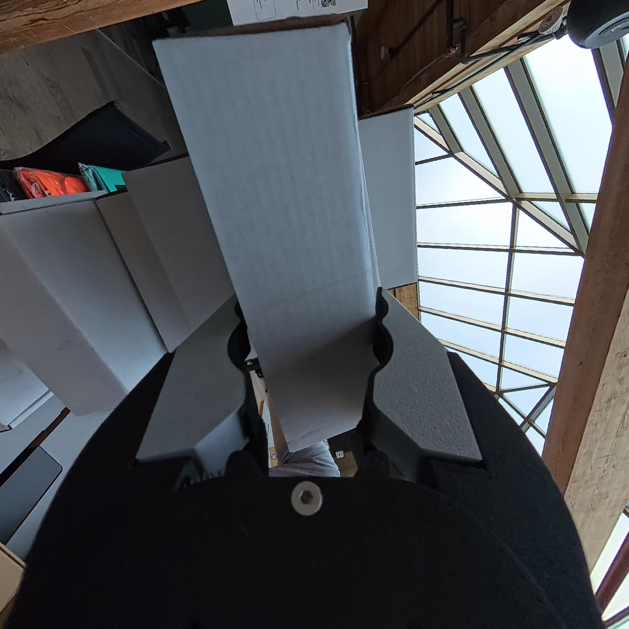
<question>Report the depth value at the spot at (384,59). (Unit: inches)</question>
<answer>roughly 141.4 inches</answer>
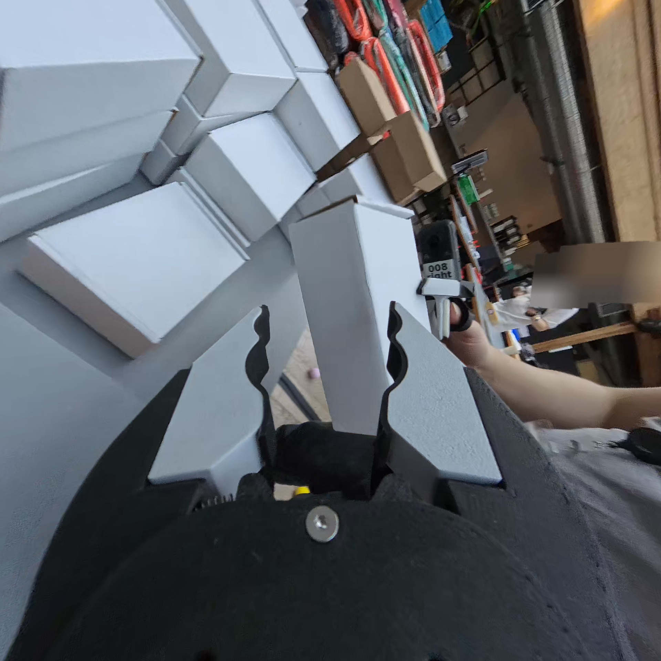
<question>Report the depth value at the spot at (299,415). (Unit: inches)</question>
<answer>roughly 55.3 inches</answer>
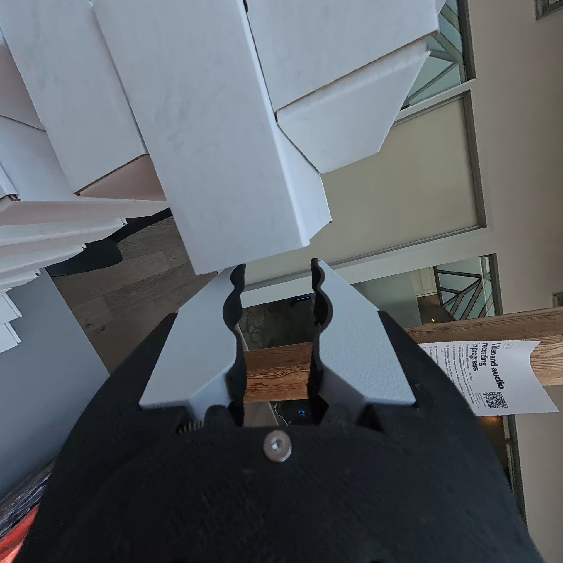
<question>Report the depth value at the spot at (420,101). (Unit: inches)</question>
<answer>roughly 66.1 inches</answer>
